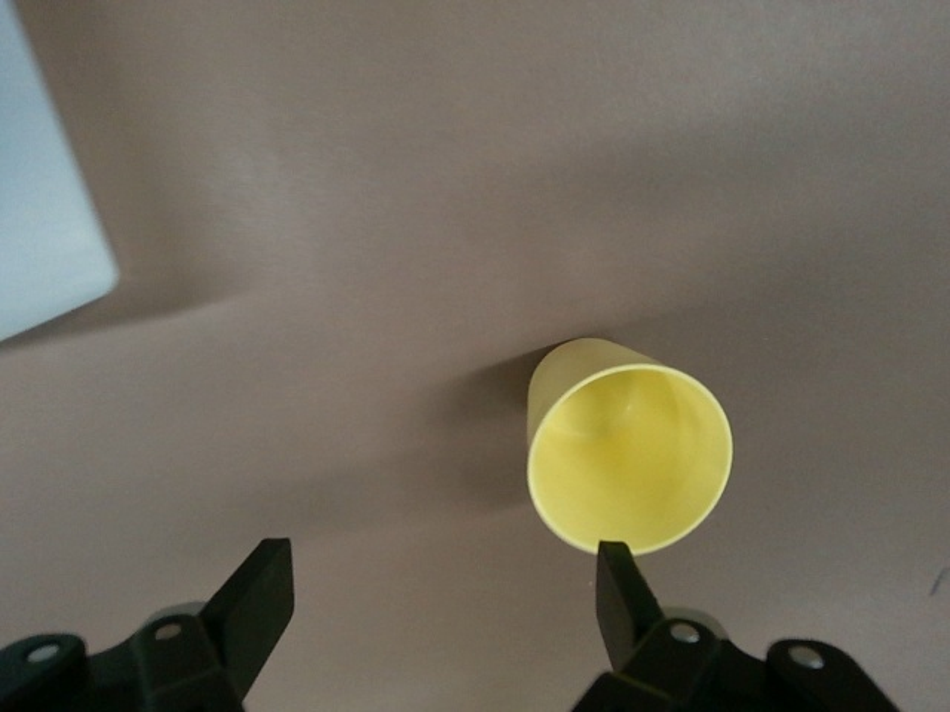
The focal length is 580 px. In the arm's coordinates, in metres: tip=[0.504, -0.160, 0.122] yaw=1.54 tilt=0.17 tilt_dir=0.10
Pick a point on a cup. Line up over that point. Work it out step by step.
Cup: at (628, 433)
Going straight down, the gripper lands at: (452, 421)
Offset right in the image ≈ 0.083 m
Offset up in the image ≈ -0.002 m
Image right, in the arm's axes = (cos(yaw), sin(yaw)) = (cos(1.54), sin(1.54)) = (0.031, 1.000)
Image up, in the arm's axes = (-sin(yaw), cos(yaw)) = (-1.000, 0.031)
Move = offset right × image right + offset up × image up = 0.083 × (0.031, 1.000) + (-0.002) × (-1.000, 0.031) = (0.005, 0.083) m
New position = tip + move = (0.504, -0.160) + (0.005, 0.083) = (0.509, -0.077) m
Distance to move = √(0.005² + 0.083²) = 0.083 m
Lined up before the move (within 0.02 m)? 0.083 ≥ 0.02, so no
